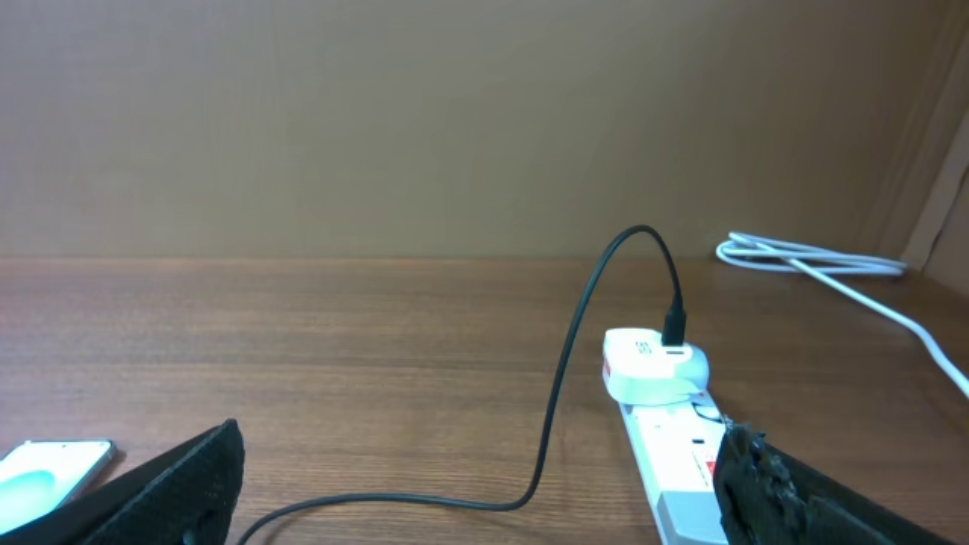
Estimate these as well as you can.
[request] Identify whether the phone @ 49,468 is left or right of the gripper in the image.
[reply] Left
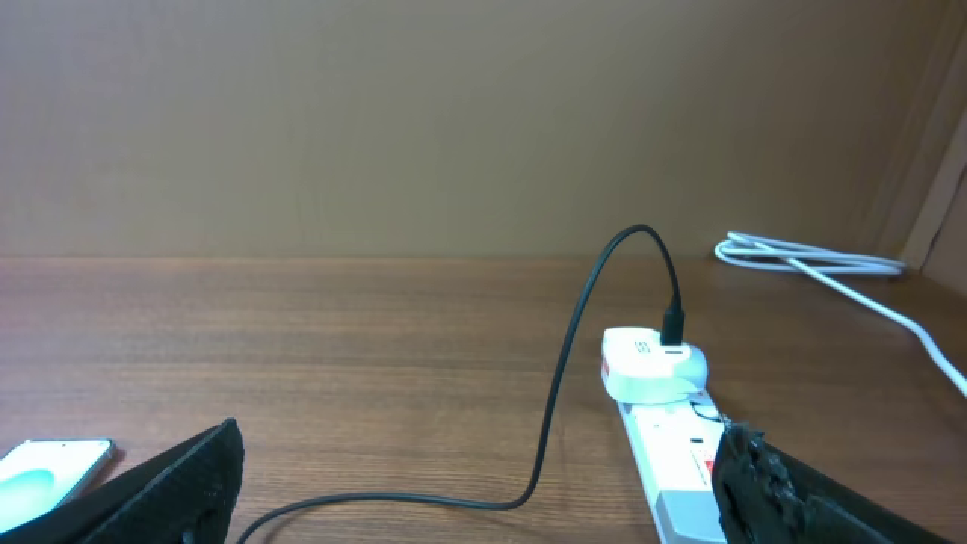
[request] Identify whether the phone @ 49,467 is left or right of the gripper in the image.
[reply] Left
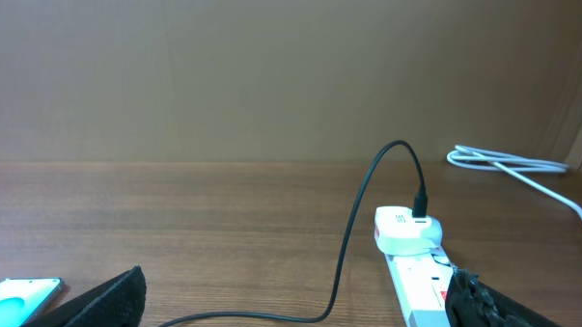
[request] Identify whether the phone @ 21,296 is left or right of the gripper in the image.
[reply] Left
